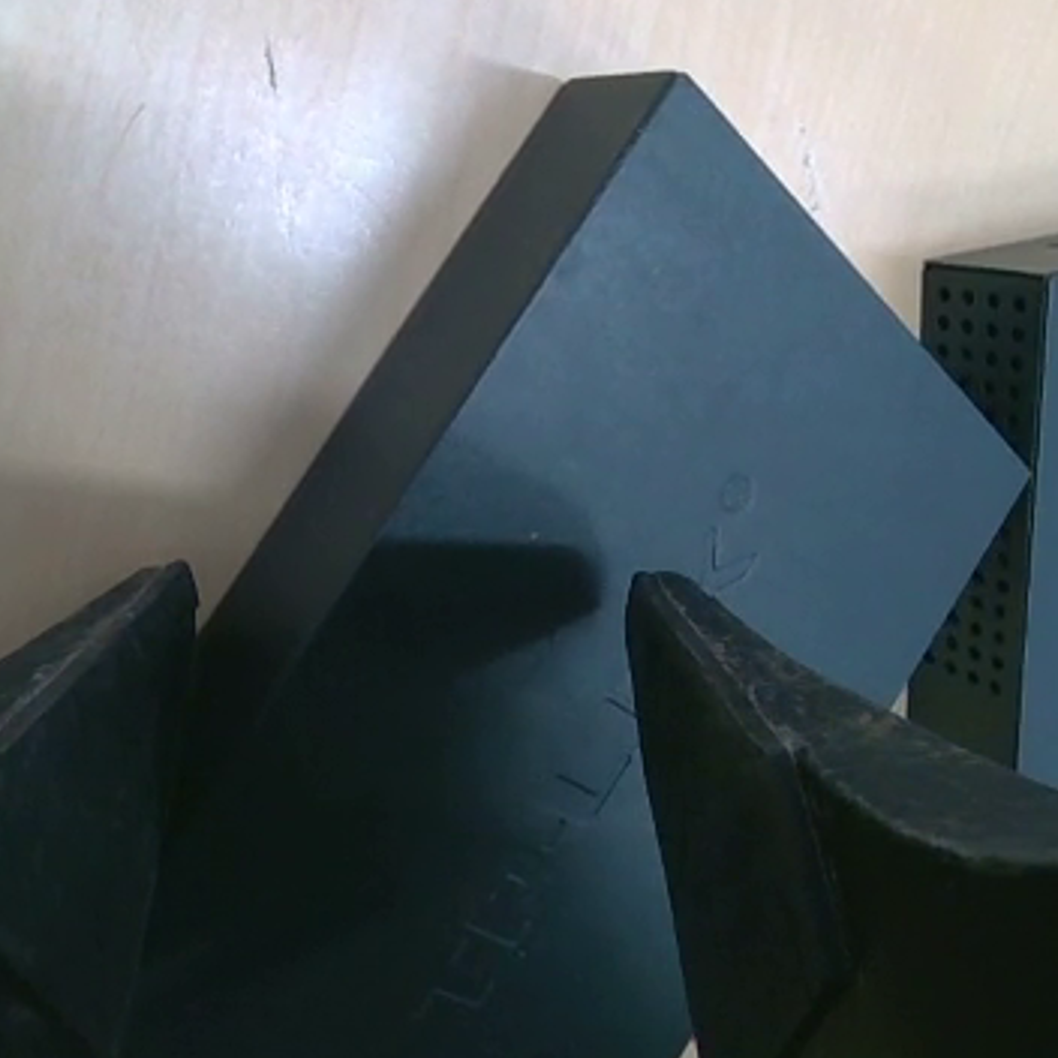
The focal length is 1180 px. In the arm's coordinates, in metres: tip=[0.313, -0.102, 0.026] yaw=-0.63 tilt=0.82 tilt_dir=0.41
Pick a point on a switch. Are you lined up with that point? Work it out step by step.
Switch: pixel (617, 482)
Going straight down, the gripper lands at: (413, 592)
Gap right in the picture ≈ 0.026 m
Gap up in the picture ≈ 0.013 m
Picture right, in the arm's axes = (cos(yaw), sin(yaw)) = (cos(-0.63), sin(-0.63)) = (0.808, -0.589)
Picture up, in the arm's axes = (-sin(yaw), cos(yaw)) = (0.589, 0.808)
Move = gap right × picture right + gap up × picture up = 0.026 × (0.808, -0.589) + 0.013 × (0.589, 0.808) = (0.029, -0.005) m
New position = tip + move = (0.313, -0.102) + (0.029, -0.005) = (0.342, -0.107) m
Distance to move = √(0.029² + (-0.005)²) = 0.029 m
Lined up (within 0.02 m)? 0.029 ≥ 0.02, so no
